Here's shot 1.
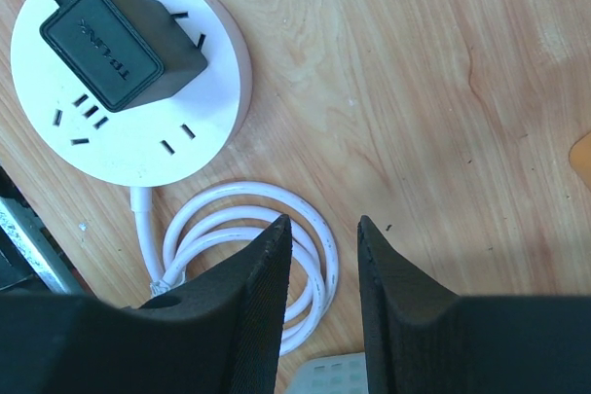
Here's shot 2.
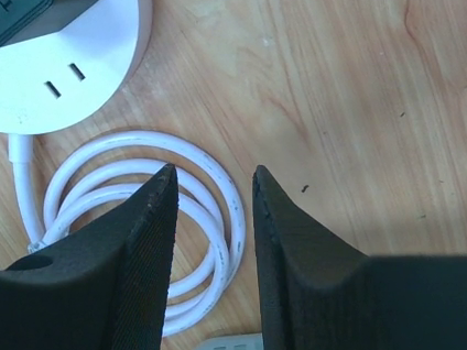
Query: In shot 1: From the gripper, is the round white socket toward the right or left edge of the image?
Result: left
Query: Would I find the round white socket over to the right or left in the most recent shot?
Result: left
